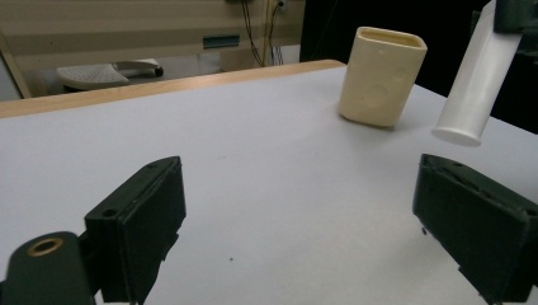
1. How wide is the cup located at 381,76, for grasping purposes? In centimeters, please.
About 8 centimeters.
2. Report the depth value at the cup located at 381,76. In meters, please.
About 0.33 meters.
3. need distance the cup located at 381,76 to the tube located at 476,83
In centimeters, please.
About 18 centimeters.
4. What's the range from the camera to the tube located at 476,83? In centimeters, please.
About 16 centimeters.
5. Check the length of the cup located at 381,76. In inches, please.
About 5 inches.
